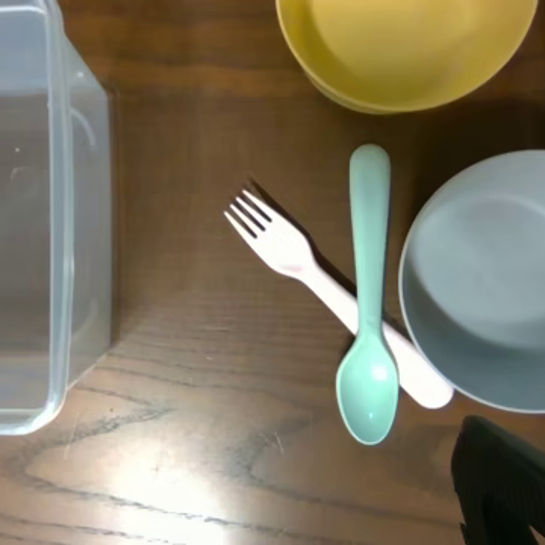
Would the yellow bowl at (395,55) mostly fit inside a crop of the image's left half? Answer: No
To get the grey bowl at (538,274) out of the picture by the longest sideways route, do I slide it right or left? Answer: Left
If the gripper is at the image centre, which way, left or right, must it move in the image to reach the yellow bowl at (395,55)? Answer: Right
